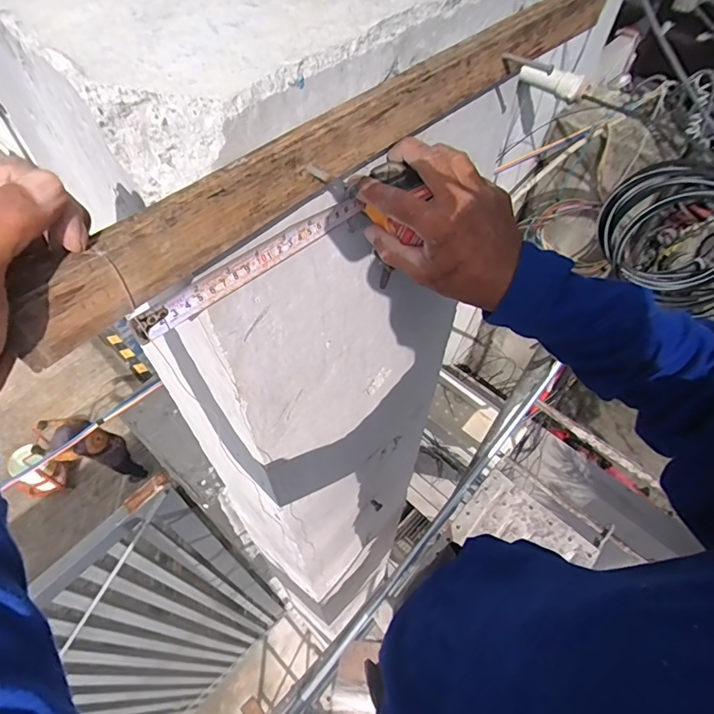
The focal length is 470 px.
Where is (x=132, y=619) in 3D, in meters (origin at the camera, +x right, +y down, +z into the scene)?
(-1.092, 1.268, 2.334)

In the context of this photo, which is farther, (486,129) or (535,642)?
(486,129)

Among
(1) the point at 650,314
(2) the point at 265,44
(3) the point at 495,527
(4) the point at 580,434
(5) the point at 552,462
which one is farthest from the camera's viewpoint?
(5) the point at 552,462

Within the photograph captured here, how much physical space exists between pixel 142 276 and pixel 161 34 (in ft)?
0.526

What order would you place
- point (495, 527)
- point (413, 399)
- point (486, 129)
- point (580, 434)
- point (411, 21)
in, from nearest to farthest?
1. point (411, 21)
2. point (486, 129)
3. point (413, 399)
4. point (580, 434)
5. point (495, 527)

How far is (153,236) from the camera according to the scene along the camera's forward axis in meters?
0.248

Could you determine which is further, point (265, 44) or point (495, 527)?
point (495, 527)

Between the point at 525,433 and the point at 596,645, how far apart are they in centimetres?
261.3

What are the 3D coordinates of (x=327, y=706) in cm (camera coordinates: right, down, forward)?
(-7.4, 85.8, 120.4)

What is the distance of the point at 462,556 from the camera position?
1.991 feet

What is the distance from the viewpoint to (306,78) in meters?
0.286

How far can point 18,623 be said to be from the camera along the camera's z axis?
22.6 centimetres

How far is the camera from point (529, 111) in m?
1.683

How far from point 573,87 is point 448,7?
1303 millimetres

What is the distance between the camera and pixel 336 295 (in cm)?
46.4

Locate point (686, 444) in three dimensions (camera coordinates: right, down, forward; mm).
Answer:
(253, 67, 371)

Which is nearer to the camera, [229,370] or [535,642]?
[535,642]

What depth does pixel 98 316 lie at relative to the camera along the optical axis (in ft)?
0.821

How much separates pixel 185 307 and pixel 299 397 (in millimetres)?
237

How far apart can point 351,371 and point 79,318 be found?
38.1cm

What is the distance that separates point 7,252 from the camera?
7.51 inches

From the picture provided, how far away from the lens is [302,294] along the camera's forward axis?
1.377 feet

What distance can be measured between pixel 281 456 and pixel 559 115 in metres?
1.935
